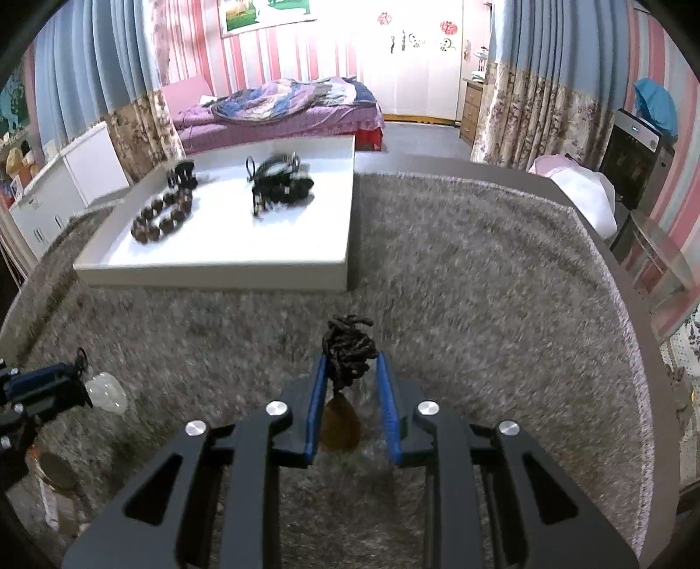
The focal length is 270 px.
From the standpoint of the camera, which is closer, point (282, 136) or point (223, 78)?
point (282, 136)

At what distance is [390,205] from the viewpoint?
27.4cm

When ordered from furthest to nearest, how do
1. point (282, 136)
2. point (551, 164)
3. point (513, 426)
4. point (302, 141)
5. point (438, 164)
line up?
point (282, 136)
point (551, 164)
point (438, 164)
point (302, 141)
point (513, 426)

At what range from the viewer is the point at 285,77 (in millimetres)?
2854

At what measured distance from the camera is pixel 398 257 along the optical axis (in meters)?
0.224

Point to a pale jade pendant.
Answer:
(107,394)

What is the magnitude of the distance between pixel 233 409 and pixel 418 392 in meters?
0.118

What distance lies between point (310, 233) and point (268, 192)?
2.82 inches

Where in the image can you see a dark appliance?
(634, 153)

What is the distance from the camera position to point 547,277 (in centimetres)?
20.5

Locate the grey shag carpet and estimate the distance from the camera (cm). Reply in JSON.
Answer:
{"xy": [459, 285], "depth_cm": 20.4}

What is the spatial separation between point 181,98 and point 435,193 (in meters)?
3.701

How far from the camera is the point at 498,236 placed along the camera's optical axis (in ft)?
0.793

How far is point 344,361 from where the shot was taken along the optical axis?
4.51 inches

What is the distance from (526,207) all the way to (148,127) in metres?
1.714

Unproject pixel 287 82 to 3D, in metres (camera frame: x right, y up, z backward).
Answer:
(-0.742, 2.434, -2.443)

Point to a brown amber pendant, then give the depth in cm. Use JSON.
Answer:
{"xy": [339, 427], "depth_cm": 11.9}

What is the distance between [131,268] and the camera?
0.610ft

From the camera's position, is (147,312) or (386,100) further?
(386,100)

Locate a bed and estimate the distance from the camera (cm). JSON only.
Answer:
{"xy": [280, 110], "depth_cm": 168.9}

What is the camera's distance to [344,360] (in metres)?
0.114

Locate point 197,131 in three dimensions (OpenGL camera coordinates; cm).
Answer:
(-129.7, 132.2, -172.6)
